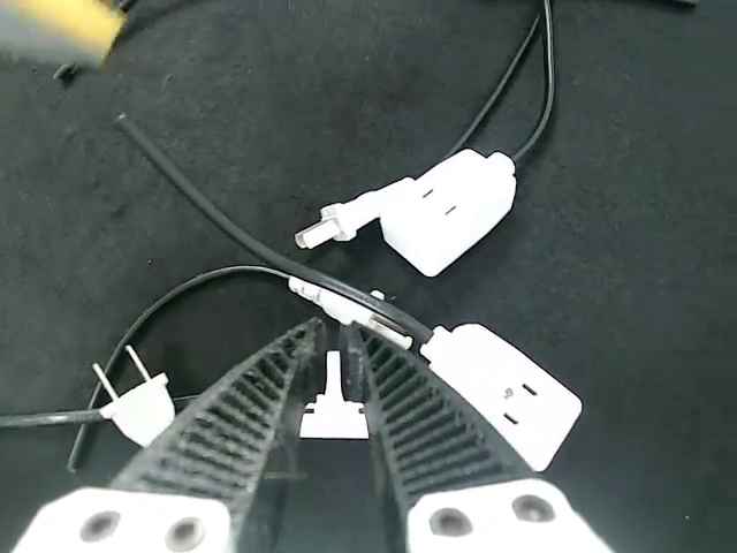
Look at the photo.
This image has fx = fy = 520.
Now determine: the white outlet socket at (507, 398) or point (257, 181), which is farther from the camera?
Point (257, 181).
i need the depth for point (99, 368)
20.5 centimetres.
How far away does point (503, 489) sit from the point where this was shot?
8.0 centimetres.
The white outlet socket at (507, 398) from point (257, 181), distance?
13.3 centimetres.
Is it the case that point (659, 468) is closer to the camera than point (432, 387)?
No.
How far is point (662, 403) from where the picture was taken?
19.4 centimetres.
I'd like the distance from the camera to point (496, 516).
7.6 centimetres.
